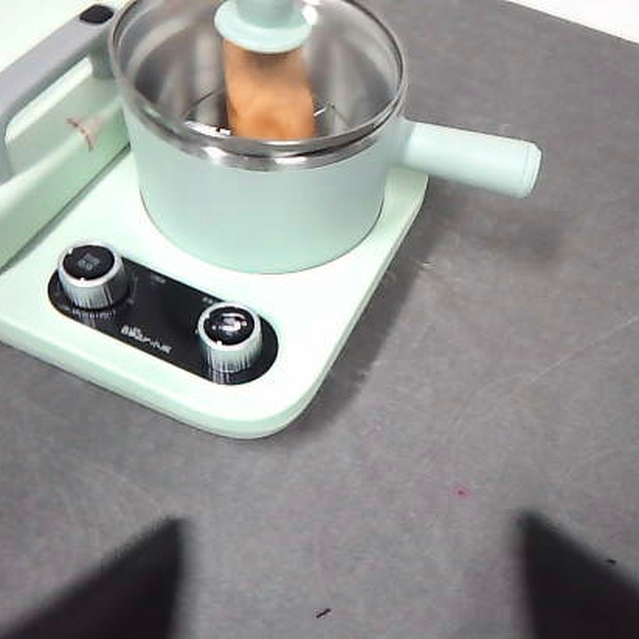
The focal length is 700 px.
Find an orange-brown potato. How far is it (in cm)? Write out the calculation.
Position in the image: (270, 90)
Edge pixels: (226, 93), (311, 87)
Span in pixels = √((311 − 226)² + (93 − 87)²) = 85 px
True span ≈ 4.7 cm
Distance = focal length × true span / span in pixels = 700 × 4.7 / 85 = 38.7 cm
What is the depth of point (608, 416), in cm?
44.7
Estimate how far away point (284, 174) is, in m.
0.35
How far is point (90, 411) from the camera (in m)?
0.41
